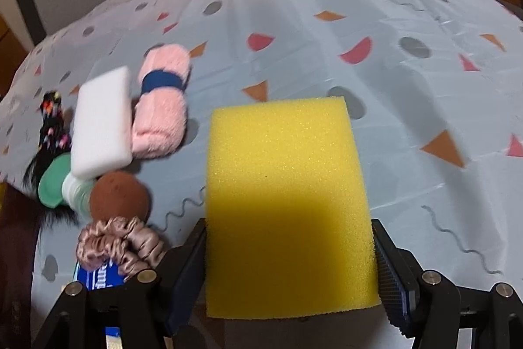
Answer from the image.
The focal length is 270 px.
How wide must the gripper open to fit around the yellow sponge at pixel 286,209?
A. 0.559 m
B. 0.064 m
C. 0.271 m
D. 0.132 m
B.

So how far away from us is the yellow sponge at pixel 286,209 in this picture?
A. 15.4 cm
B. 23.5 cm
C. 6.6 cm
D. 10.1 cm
D.

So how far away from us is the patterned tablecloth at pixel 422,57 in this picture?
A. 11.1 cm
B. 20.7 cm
B.

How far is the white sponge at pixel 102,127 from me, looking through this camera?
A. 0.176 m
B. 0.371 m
A.

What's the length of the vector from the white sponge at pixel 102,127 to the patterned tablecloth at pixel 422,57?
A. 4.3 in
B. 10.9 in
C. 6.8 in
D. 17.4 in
B.

